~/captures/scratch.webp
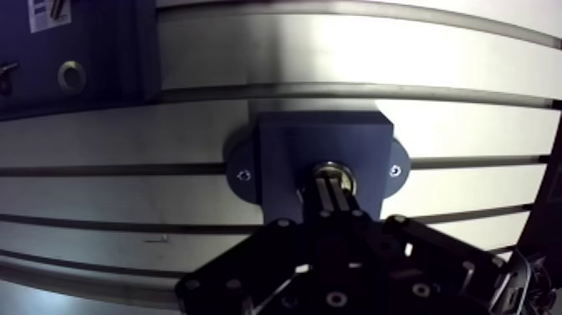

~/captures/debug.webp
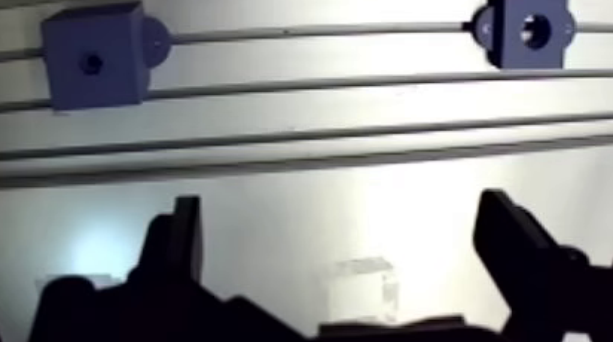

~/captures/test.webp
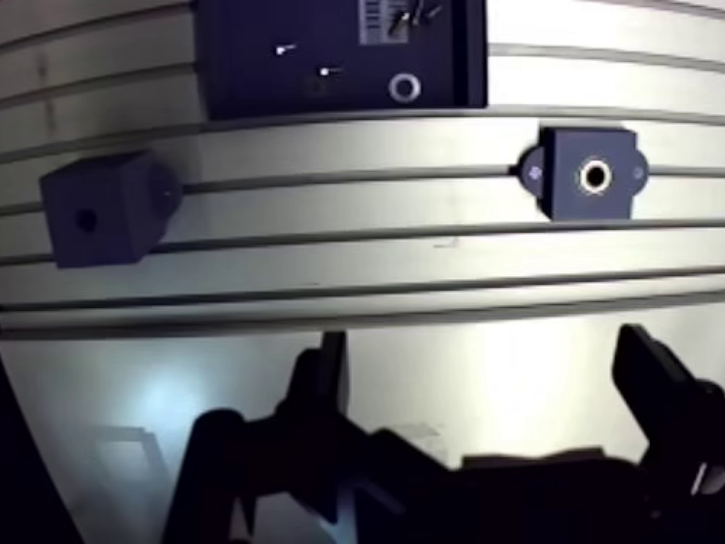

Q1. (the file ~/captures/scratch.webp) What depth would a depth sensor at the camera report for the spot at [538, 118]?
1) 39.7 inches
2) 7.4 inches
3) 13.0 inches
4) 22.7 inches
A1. 2)

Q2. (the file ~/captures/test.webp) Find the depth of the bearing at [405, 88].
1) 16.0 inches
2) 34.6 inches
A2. 1)

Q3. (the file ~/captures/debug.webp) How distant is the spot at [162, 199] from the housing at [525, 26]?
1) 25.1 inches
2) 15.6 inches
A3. 2)

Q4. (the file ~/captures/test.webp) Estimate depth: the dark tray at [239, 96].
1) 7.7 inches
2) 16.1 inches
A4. 2)

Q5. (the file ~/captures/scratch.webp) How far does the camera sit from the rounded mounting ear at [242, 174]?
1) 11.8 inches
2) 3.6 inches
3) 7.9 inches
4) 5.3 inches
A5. 3)

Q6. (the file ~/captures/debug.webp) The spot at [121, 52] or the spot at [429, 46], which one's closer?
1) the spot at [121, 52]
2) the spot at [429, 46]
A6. 1)

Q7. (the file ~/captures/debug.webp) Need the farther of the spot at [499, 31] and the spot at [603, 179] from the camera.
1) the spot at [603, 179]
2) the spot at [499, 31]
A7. 1)

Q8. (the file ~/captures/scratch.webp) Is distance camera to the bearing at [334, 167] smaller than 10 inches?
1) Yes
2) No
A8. 1)

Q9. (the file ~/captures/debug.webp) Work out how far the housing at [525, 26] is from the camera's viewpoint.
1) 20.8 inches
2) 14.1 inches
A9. 1)

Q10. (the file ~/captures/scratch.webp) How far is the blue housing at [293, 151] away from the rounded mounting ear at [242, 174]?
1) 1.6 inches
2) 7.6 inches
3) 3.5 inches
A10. 1)

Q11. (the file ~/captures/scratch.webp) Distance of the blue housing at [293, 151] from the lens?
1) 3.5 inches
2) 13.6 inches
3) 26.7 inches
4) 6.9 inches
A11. 4)

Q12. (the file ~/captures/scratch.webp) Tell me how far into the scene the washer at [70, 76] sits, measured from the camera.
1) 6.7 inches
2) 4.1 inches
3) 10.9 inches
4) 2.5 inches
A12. 1)

